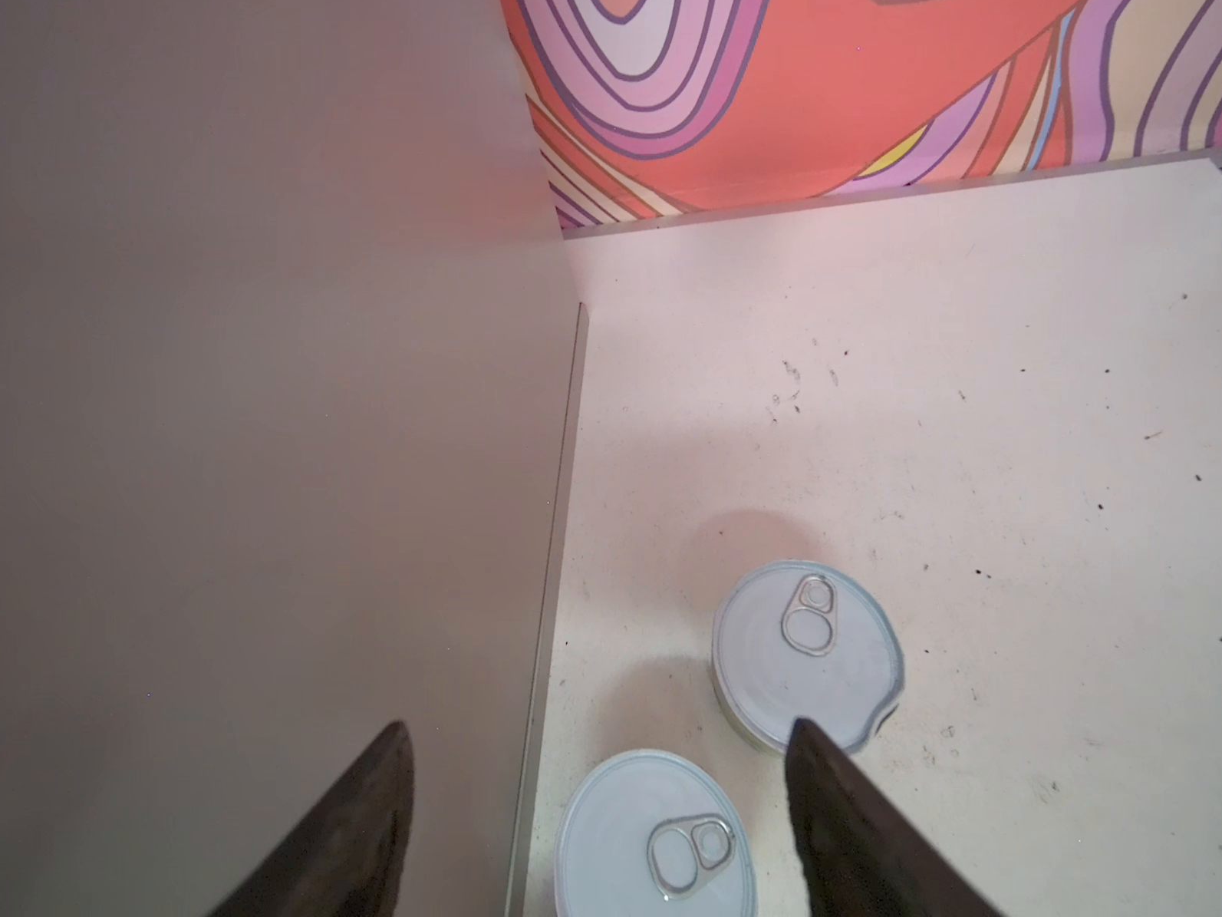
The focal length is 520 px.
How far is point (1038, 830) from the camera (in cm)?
22.1
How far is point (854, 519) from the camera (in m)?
0.299
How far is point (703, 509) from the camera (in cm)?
32.0
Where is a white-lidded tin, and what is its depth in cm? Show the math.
Pixel: (653, 842)
Edges: (559, 833), (744, 833)
Apparent size = 744 - 559 = 185 px
True size ≈ 7.0 cm
Distance = focal length · true size / apparent size = 520 · 7.0 / 185 = 19.7 cm
